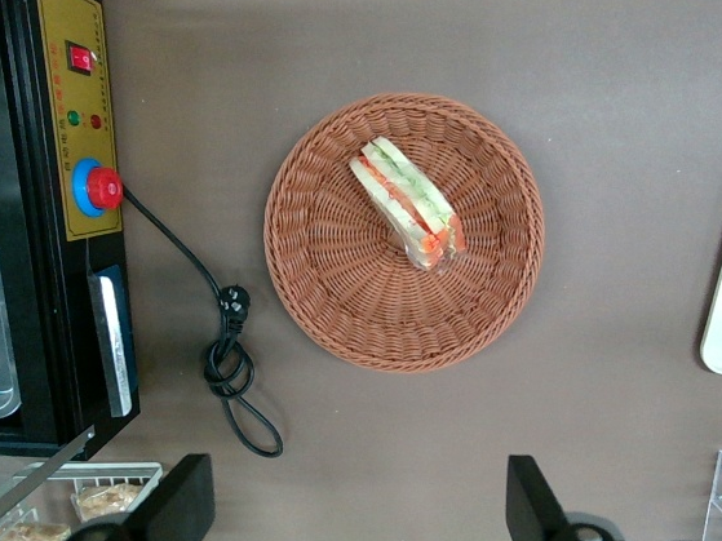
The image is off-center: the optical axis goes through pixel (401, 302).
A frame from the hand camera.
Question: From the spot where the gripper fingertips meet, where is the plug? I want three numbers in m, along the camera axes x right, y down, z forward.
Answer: -0.177, -0.052, 0.407

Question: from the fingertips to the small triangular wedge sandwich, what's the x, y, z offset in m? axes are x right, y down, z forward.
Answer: 0.018, -0.145, 0.303

